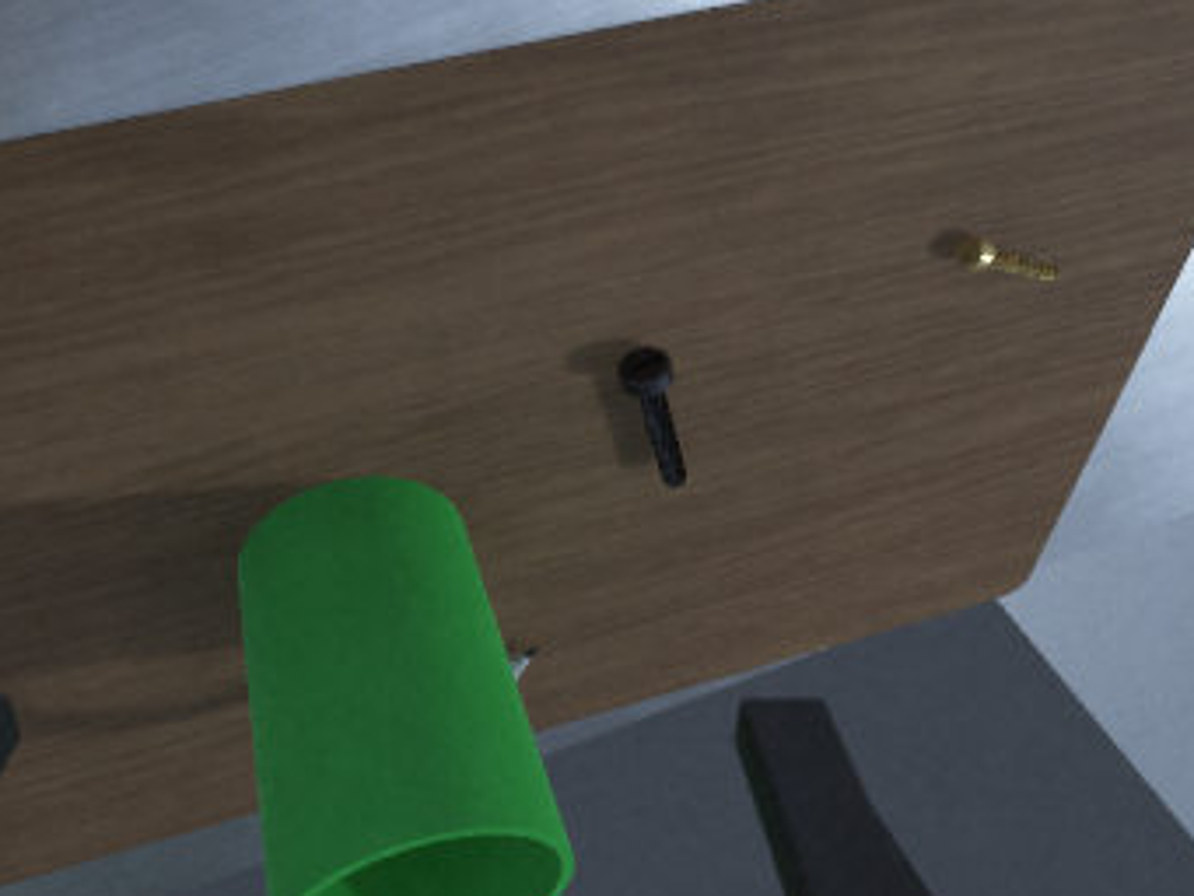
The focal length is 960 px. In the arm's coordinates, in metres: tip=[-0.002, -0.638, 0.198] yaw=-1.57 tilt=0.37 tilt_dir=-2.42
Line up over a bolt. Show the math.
Bolt: at (649, 383)
Spot straight below the gripper: (262, 147)
Gap right in the image ≈ 0.094 m
Gap up in the image ≈ -0.075 m
Image right, in the arm's axes = (cos(yaw), sin(yaw)) = (cos(-1.57), sin(-1.57)) = (0.001, -1.000)
Image up, in the arm's axes = (-sin(yaw), cos(yaw)) = (1.000, 0.001)
Move = gap right × image right + gap up × image up = 0.094 × (0.001, -1.000) + (-0.075) × (1.000, 0.001) = (-0.075, -0.094) m
New position = tip + move = (-0.002, -0.638) + (-0.075, -0.094) = (-0.077, -0.732) m
Length of the move = √((-0.075)² + (-0.094)²) = 0.120 m
Lined up to begin with (within 0.02 m)? 0.120 ≥ 0.02, so no
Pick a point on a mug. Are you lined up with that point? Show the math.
Mug: at (386, 736)
Spot straight below the gripper: (262, 147)
Gap right in the image ≈ 0.006 m
Gap up in the image ≈ -0.106 m
Image right, in the arm's axes = (cos(yaw), sin(yaw)) = (cos(-1.57), sin(-1.57)) = (0.001, -1.000)
Image up, in the arm's axes = (-sin(yaw), cos(yaw)) = (1.000, 0.001)
Move = gap right × image right + gap up × image up = 0.006 × (0.001, -1.000) + (-0.106) × (1.000, 0.001) = (-0.106, -0.006) m
New position = tip + move = (-0.002, -0.638) + (-0.106, -0.006) = (-0.108, -0.644) m
Length of the move = √((-0.106)² + (-0.006)²) = 0.106 m
Lined up (within 0.02 m)? 0.106 ≥ 0.02, so no
